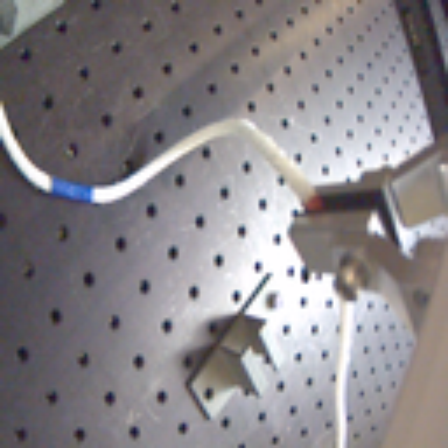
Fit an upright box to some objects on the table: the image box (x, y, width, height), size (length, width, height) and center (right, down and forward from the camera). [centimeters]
1. gray metal bracket: [189, 276, 95, 144]; [8.2, 4.5, 2.8]; [2.0, 7.1, 24.5] cm

